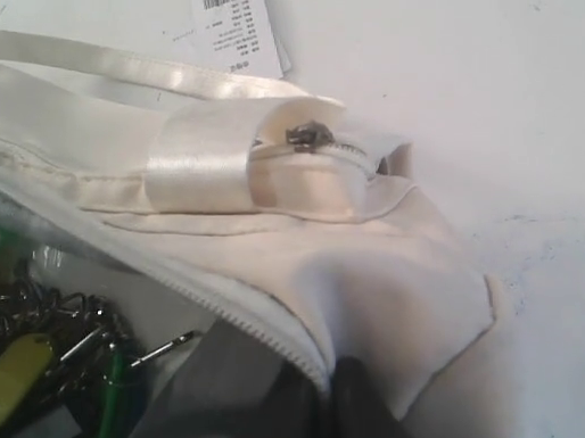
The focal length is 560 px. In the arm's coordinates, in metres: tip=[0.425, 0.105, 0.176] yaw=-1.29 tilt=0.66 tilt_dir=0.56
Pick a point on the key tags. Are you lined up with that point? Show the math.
Key tags: at (48, 424)
Where the gripper would land if it went straight down: (388, 404)
Offset right in the picture: about -0.137 m
Offset up in the picture: about -0.009 m
Picture right, in the arm's axes = (cos(yaw), sin(yaw)) = (cos(-1.29), sin(-1.29)) = (0.277, -0.961)
Picture up, in the arm's axes = (-sin(yaw), cos(yaw)) = (0.961, 0.277)
Move = offset right * picture right + offset up * picture up = -0.137 * (0.277, -0.961) + (-0.009) * (0.961, 0.277) = (-0.047, 0.129) m
Target = tip + move = (0.425, 0.105) + (-0.047, 0.129) = (0.378, 0.234) m
Length of the move = sqrt((-0.047)^2 + 0.129^2) = 0.137 m
Lined up (within 0.02 m)? 0.137 >= 0.02, so no
